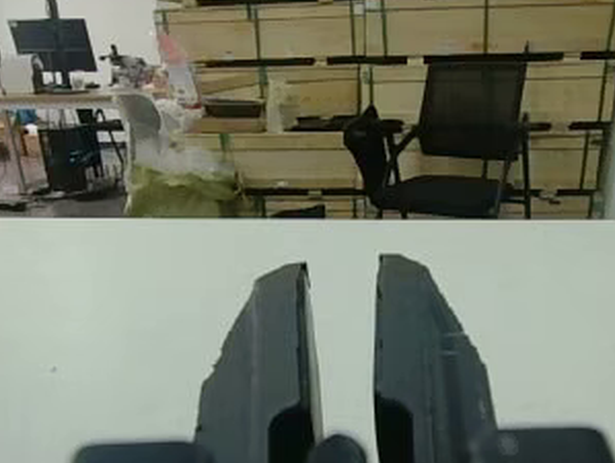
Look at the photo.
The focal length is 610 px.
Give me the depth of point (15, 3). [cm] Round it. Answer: 476cm.
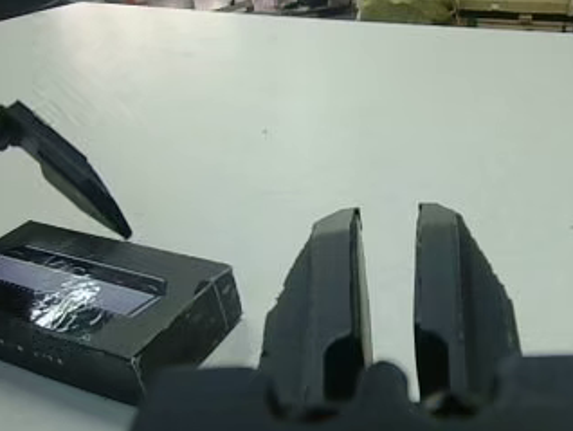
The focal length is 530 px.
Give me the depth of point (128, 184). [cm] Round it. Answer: 36cm.
